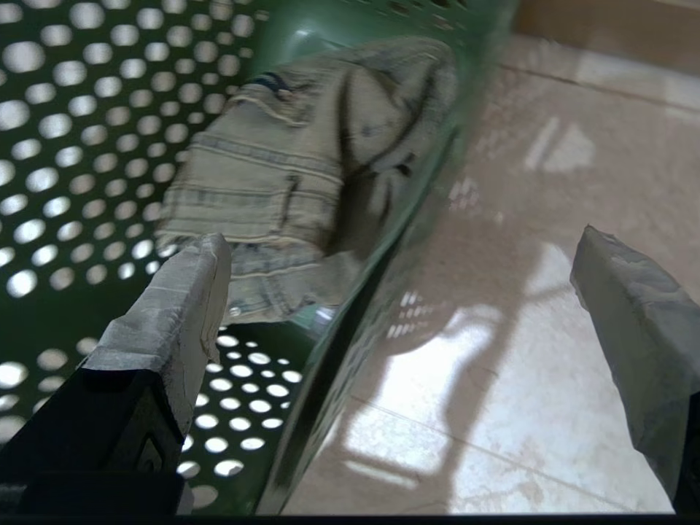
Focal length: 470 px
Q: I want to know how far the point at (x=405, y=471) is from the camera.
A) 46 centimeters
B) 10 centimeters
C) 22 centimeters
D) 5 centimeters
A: A) 46 centimeters
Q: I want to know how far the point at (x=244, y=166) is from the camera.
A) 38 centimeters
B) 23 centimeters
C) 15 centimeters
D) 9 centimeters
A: A) 38 centimeters
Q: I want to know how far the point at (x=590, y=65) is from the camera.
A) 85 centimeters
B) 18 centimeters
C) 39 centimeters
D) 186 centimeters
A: C) 39 centimeters
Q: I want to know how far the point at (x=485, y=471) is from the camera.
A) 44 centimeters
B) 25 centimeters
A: A) 44 centimeters
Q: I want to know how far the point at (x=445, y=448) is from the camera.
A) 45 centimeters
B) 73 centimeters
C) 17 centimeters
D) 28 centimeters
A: A) 45 centimeters
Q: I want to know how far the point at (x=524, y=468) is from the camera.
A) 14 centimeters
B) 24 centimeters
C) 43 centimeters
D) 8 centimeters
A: C) 43 centimeters
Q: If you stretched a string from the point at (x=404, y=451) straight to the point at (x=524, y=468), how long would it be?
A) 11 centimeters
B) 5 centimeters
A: A) 11 centimeters
